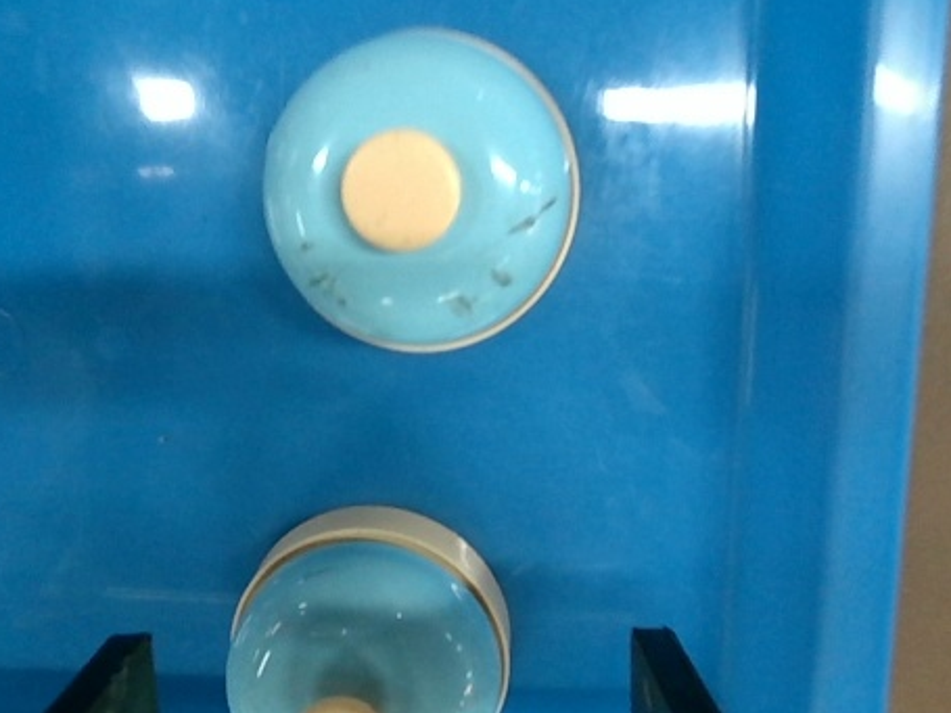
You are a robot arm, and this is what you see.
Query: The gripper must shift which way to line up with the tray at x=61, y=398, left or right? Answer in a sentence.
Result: With the gripper as reference, the tray sits to the left.
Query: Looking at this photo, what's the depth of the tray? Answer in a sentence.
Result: The z-distance from the camera to the tray is 0.189 metres.
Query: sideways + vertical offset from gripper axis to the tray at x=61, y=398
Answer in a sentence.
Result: The in-plane displacement from the gripper axis to the tray at x=61, y=398 amounts to 0.079 metres left and 0.045 metres up.
